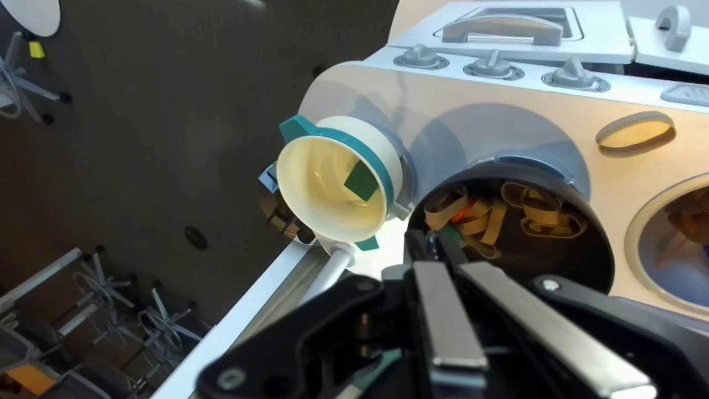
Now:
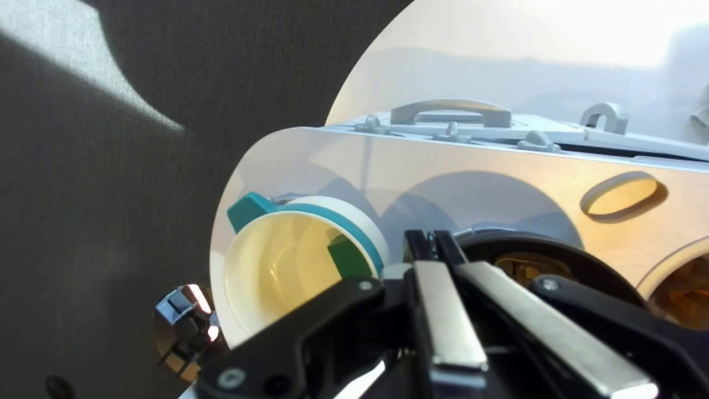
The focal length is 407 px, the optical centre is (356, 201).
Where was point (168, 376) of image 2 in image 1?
[275, 232]
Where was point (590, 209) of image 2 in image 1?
[603, 142]
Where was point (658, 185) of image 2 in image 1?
[671, 125]
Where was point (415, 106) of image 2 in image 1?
[467, 24]
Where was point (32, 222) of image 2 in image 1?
[152, 101]
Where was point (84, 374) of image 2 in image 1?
[211, 225]
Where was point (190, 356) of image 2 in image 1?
[290, 218]
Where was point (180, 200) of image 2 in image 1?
[270, 81]
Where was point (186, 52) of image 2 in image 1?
out of view
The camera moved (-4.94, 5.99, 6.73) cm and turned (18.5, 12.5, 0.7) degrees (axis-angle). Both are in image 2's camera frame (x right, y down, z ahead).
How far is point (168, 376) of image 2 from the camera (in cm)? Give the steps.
Same point in image 1: (275, 232)
Lens distortion: small
Without the rotation = (275, 232) rotated by (-18.5, -12.5, -0.7) degrees = (166, 383)
Shift in y = 383 - 376 = 7 px, too small to triangulate
Estimated depth ≈ 203.5 cm
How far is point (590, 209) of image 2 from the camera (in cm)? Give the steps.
Same point in image 1: (603, 142)
Lens distortion: small
Without the rotation = (603, 142) rotated by (-18.5, -12.5, -0.7) degrees = (495, 272)
Shift in x = 495 - 590 = -95 px
Pixels from centre = 495 - 356 = 139 px
Depth = (focal length · move right - pixels from centre · move ahead) / shift = (407 · (-4.94) - 139 · 6.73) / (-95) = (-2010.58 - 935.47) / (-95) = -2946.05 / (-95) = 31.0 cm
